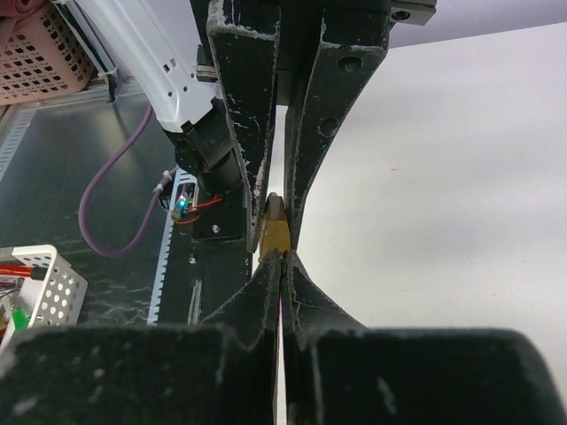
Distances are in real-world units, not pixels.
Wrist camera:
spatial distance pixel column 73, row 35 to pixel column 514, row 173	80 centimetres.
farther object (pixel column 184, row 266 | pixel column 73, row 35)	Pixel column 73, row 35.
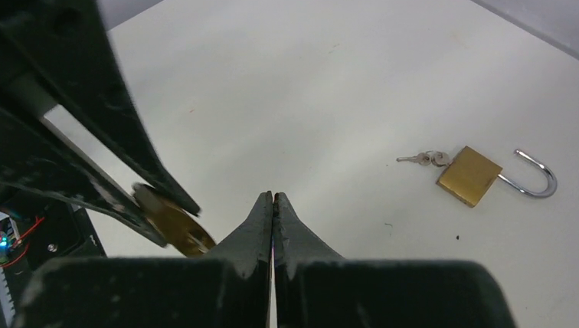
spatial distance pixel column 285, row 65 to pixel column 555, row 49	41 centimetres.
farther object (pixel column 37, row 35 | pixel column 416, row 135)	Pixel column 416, row 135.
